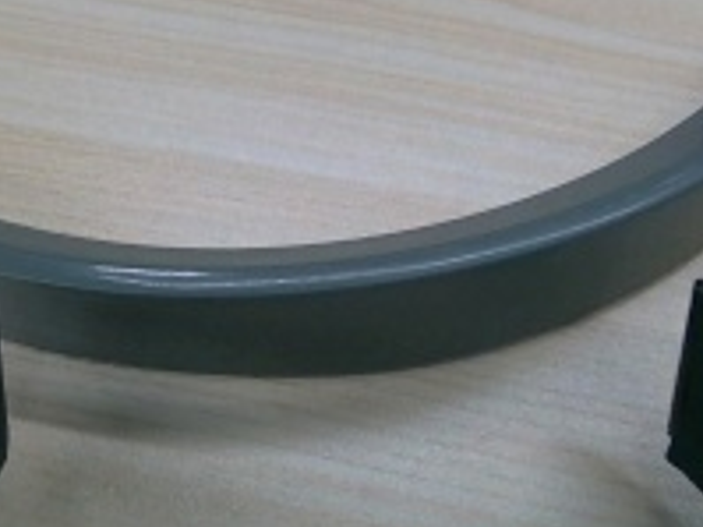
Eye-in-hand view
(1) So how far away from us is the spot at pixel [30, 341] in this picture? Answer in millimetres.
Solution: Looks like 111 mm.
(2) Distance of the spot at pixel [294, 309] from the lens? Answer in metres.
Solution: That's 0.101 m.
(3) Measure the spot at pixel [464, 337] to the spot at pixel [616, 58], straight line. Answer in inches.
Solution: Just about 2.9 in.
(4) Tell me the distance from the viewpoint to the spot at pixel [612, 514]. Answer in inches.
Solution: Looks like 4.2 in.
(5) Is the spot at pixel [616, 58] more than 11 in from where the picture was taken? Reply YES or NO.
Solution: NO.
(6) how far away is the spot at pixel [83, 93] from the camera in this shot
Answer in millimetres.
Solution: That's 141 mm.
